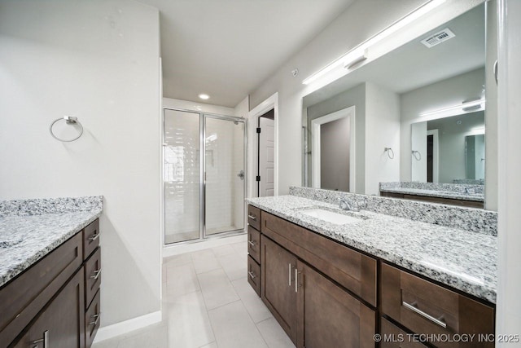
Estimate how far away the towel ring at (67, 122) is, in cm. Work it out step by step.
Edges: (48, 129), (83, 129)
Real size ≈ 23.5 cm
Size in pixels = 83 - 48 = 35 px
Focal length ≈ 190 px
Distance = focal length · real size / size in pixels = 190 · 23.5 / 35 = 127.6 cm
